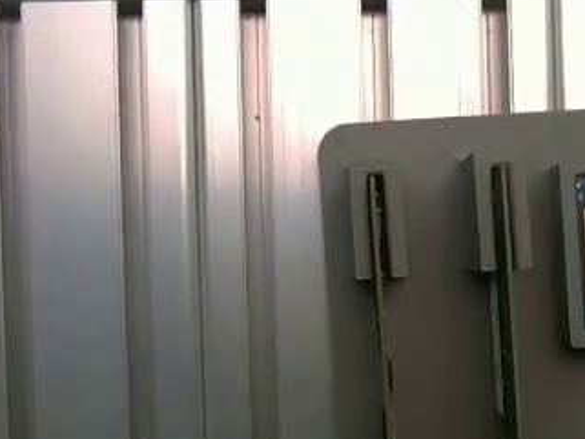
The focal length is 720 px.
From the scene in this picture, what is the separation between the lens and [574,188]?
0.213 meters

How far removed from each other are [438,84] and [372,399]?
10.5 cm

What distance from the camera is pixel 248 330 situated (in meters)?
0.237

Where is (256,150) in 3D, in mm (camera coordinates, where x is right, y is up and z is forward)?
(-11, 23, 242)

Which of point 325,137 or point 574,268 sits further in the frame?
point 325,137

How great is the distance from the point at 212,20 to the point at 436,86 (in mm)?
77

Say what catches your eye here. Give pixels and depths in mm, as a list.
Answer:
- spare stick (509, 374): 203 mm
- ram (387, 319): 224 mm

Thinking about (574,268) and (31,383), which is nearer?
(574,268)

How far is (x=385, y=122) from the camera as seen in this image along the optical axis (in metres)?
0.231

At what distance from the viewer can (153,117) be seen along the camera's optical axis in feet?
0.802

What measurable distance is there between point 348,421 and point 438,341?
39 millimetres

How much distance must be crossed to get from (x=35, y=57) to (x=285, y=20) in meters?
0.083

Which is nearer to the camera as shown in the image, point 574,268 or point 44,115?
point 574,268

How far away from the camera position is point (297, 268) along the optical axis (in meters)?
0.235

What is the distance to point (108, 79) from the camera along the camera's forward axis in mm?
246

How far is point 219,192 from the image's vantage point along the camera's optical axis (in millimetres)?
240

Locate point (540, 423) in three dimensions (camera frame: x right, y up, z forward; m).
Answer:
(0.079, -0.065, 0.218)

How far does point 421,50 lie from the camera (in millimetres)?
239
